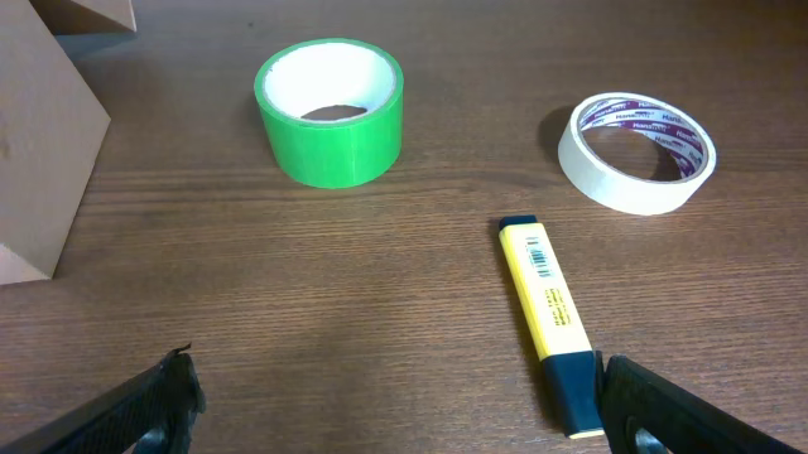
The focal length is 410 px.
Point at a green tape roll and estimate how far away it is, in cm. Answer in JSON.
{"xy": [326, 73], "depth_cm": 28.1}
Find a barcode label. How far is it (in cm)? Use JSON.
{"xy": [539, 262], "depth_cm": 21.6}
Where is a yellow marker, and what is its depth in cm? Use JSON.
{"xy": [548, 307], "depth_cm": 20.1}
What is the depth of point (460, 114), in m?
0.31
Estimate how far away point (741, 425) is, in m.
0.06
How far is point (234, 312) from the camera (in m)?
0.21
